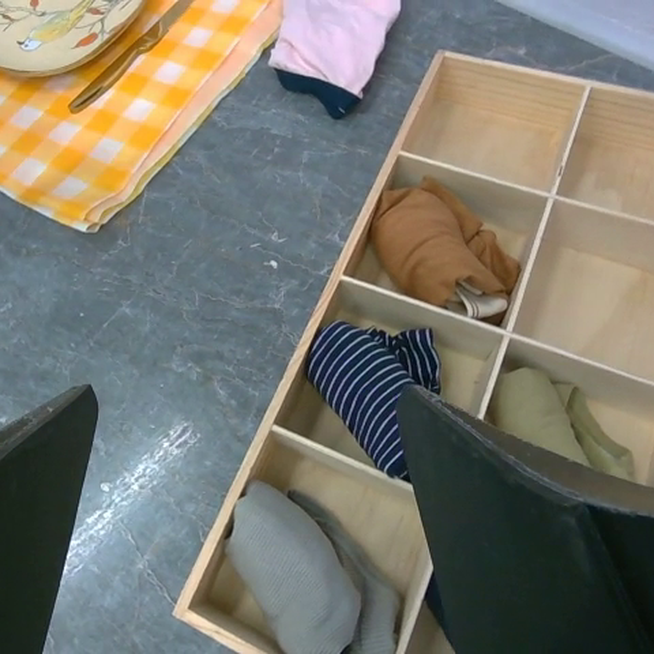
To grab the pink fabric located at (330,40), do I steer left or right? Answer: I'm going with right.
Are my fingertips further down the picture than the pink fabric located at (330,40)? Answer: Yes.
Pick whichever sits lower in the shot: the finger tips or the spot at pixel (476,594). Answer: The spot at pixel (476,594) is lower in the shot.
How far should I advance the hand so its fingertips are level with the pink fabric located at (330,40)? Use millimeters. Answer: 415 mm forward.
